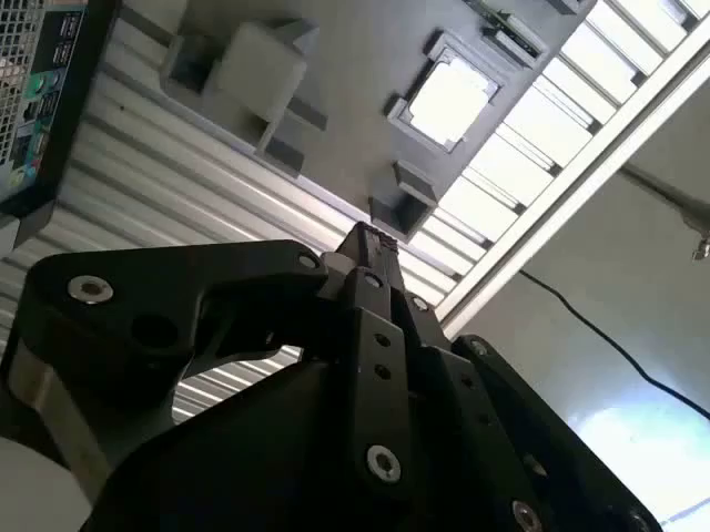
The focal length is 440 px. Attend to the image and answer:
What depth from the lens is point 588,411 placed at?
1752 millimetres

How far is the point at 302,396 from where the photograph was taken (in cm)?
7.8

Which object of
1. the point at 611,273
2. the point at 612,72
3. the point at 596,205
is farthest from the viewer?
the point at 611,273

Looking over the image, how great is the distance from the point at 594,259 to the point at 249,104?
1.386 metres

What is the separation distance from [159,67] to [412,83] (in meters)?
0.174

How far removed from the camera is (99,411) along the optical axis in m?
0.064

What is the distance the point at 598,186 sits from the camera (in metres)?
0.347

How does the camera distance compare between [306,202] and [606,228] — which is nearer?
[306,202]

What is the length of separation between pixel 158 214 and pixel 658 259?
1.445m

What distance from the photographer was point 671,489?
6.743 ft

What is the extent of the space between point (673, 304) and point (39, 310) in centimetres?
176.7

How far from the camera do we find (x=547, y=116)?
1.053ft

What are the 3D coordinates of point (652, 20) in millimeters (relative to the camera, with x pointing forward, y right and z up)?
(289, 199, 163)

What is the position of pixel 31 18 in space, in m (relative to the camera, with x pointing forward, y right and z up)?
(0.223, -0.165, 0.127)

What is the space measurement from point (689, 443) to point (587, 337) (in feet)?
2.918

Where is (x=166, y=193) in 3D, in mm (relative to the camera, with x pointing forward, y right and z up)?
(347, -149, 57)

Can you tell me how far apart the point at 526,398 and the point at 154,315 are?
0.267ft

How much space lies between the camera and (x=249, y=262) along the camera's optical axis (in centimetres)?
9.6

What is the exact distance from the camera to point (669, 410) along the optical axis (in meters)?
1.742

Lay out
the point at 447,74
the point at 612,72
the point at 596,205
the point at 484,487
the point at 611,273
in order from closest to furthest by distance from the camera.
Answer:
1. the point at 484,487
2. the point at 447,74
3. the point at 612,72
4. the point at 596,205
5. the point at 611,273

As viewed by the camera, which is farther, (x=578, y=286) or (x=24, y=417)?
(x=578, y=286)

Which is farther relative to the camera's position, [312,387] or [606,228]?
[606,228]

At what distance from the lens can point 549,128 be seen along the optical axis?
0.326 metres
